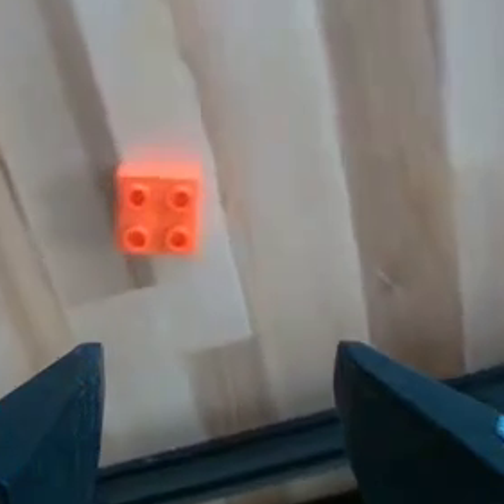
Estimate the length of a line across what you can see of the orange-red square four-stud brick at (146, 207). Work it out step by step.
True size ~ 3.3 cm
Endpoints: (115, 207), (201, 207)
Apparent size = 201 - 115 = 86 px
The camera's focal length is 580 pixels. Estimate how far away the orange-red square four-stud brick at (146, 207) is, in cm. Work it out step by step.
Distance from the camera = focal length * true size / apparent size = 580 * 3.3 / 86 = 22.3 cm
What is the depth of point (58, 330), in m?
0.263
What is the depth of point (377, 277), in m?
0.263
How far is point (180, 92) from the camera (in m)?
0.227
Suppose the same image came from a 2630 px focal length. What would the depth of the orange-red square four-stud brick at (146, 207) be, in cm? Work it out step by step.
Distance from the camera = focal length * true size / apparent size = 2630 * 3.3 / 86 = 100.9 cm
